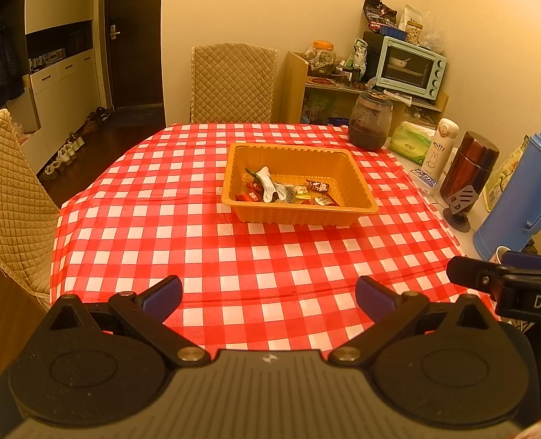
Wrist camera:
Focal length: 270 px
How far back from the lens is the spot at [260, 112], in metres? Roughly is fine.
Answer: 1.32 m
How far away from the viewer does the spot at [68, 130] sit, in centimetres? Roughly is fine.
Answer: 194 cm
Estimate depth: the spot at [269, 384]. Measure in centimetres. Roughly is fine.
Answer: 5 cm
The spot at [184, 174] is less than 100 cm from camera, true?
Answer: yes
